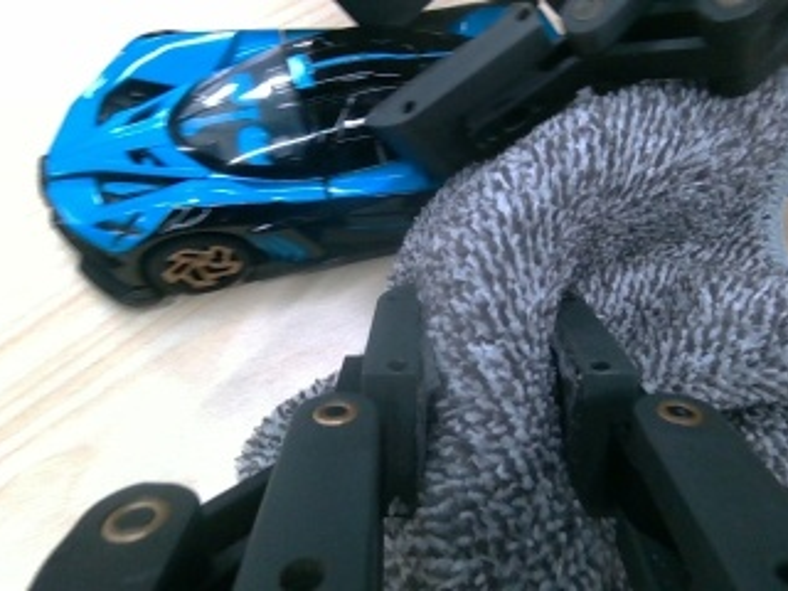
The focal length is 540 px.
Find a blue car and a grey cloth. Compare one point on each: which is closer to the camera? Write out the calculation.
Blue car: pixel (225, 180), depth ≈ 11.7 cm
Grey cloth: pixel (619, 213), depth ≈ 8.6 cm
Depths: 8.6 < 11.7
Closer: grey cloth
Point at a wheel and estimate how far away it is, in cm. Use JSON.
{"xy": [198, 264], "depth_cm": 12.0}
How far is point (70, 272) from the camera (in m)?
0.129
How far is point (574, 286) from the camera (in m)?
0.092
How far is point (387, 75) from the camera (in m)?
0.126
